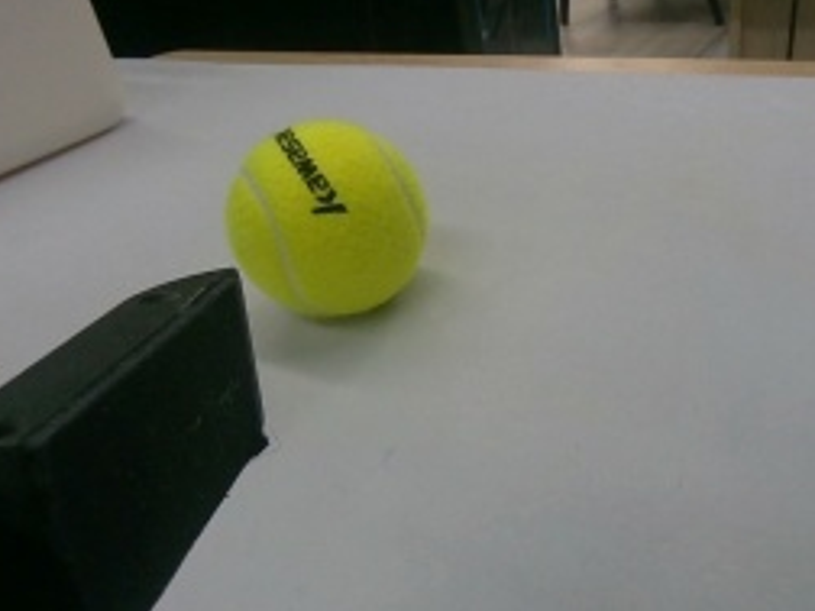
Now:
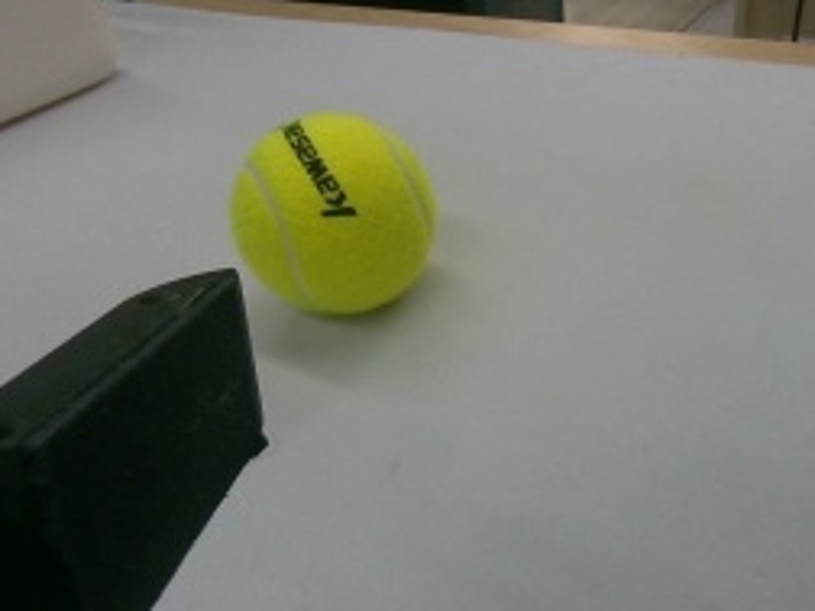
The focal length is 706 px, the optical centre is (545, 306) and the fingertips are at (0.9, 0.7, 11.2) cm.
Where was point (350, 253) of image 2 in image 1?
[342, 250]
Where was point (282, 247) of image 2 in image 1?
[276, 246]
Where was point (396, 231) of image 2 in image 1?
[386, 227]
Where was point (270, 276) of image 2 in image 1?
[265, 279]
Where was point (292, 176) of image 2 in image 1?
[284, 177]
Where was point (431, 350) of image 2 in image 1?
[426, 347]
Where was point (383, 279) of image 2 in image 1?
[376, 277]
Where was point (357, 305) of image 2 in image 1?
[352, 306]
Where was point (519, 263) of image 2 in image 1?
[512, 264]
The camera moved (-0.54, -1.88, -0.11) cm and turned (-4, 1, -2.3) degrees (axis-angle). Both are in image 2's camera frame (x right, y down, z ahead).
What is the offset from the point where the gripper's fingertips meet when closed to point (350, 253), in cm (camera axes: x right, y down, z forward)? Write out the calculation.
Match in image 1: (342, 250)
Lens distortion: small
With the camera's turn undone = (342, 250) rotated by (4, -1, 2.3) degrees = (330, 191)
Shift in y = 191 - 253 = -62 px
Pixels from centre = 191 - 306 = -115 px
Depth = (focal length × move down - pixels from centre × move ahead) / shift = (706 × (-1.88) - (-115) × (-0.11)) / (-62) = (-1327.28 - 12.65) / (-62) = -1339.93 / (-62) = 21.6 cm
Right of the camera = (x - centre x) × depth / focal length = (350 - 545) × 21.6 / 706 = -6.0 cm
Down from the camera = (y - centre y) × depth / focal length = (253 - 306) × 21.6 / 706 = -1.6 cm
Offset = (right, down, depth) - fingertips = (-6.0, -1.6, 21.6) - (0.9, 0.7, 11.2) = (-6.9, -2.3, 10.4) cm
Is that point where the fingertips would close? no
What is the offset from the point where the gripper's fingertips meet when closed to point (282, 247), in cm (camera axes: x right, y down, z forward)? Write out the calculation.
Match in image 1: (276, 246)
Lens distortion: small
With the camera's turn undone = (276, 246) rotated by (4, -1, 2.3) degrees = (263, 184)
Shift in y = 184 - 247 = -63 px
Pixels from centre = 184 - 306 = -122 px
Depth = (focal length × move down - pixels from centre × move ahead) / shift = (706 × (-1.88) - (-122) × (-0.11)) / (-63) = (-1327.28 - 13.42) / (-63) = -1340.7 / (-63) = 21.3 cm
Right of the camera = (x - centre x) × depth / focal length = (282 - 545) × 21.3 / 706 = -7.9 cm
Down from the camera = (y - centre y) × depth / focal length = (247 - 306) × 21.3 / 706 = -1.8 cm
Offset = (right, down, depth) - fingertips = (-7.9, -1.8, 21.3) - (0.9, 0.7, 11.2) = (-8.8, -2.5, 10.1) cm
Is that point where the fingertips would close? no
